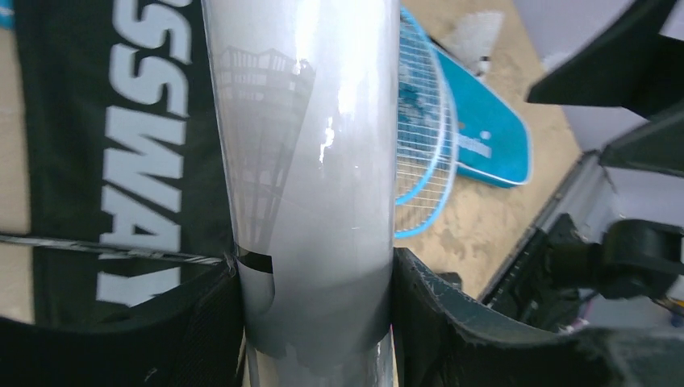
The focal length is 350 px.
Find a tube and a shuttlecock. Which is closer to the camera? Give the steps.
Tube: at (305, 52), depth ≈ 8.4 cm
Shuttlecock: at (469, 42), depth ≈ 43.2 cm
Depths: 8.4 < 43.2
Closer to the camera: tube
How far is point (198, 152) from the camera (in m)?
0.264
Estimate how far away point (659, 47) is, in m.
0.230
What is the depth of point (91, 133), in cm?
23.0
